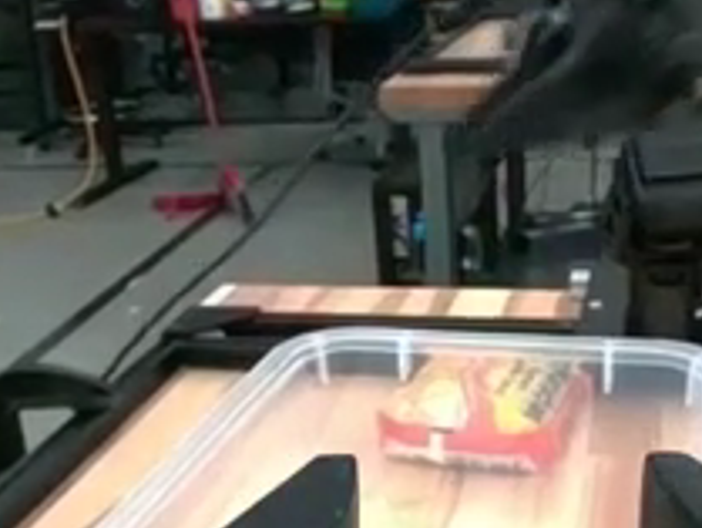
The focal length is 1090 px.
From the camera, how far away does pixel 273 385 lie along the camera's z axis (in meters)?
0.45

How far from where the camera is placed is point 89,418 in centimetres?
73.2

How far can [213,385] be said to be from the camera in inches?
31.55

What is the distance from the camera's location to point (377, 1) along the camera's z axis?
4.34 m

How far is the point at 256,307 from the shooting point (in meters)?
0.92

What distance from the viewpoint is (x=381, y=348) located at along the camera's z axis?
1.601 feet

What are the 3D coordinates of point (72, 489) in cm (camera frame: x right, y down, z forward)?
(-17.1, 13.9, 66.9)

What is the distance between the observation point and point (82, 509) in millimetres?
646

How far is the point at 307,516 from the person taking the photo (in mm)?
88

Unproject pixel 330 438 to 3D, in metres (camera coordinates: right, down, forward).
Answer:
(-0.009, 0.080, 0.493)

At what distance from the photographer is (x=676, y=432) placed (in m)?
0.46
